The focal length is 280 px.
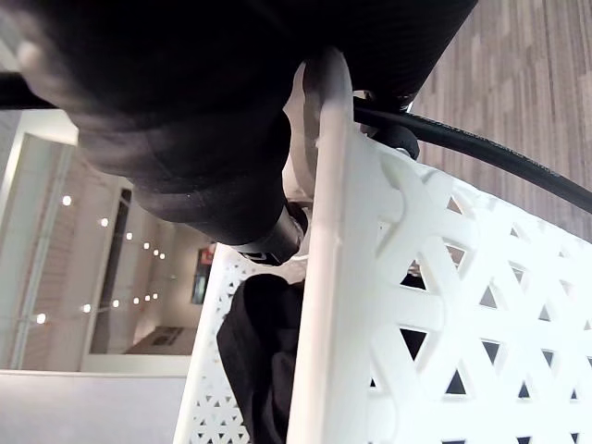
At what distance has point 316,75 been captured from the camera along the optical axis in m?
0.069

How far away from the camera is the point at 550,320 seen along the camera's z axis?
0.314 ft

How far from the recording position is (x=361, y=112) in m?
0.091

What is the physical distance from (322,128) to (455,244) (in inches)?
2.08

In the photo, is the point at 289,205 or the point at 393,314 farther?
the point at 289,205

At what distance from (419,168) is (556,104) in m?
1.013

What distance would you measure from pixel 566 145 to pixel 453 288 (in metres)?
0.975

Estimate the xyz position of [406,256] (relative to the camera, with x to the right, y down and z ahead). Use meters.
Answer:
(0.031, 0.007, 0.073)

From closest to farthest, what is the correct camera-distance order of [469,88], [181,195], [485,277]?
[181,195], [485,277], [469,88]

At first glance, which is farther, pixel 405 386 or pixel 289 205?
pixel 289 205

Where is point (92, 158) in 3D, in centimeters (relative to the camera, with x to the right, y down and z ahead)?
(-3.8, -1.4, 5.3)

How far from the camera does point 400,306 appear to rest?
6.8 cm

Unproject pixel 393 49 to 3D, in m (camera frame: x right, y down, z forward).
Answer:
(0.026, -0.045, 0.069)

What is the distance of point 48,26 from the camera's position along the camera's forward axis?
0.118ft

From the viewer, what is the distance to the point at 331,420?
5.8 cm

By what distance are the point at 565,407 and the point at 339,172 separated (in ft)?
0.371

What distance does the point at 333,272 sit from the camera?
0.207ft

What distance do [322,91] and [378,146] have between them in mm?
20

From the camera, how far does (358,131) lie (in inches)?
2.79

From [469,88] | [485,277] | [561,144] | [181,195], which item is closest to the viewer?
[181,195]

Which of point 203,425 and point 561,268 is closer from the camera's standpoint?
point 561,268

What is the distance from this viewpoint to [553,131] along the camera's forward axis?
0.755m

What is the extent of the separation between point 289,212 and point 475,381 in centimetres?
7.6
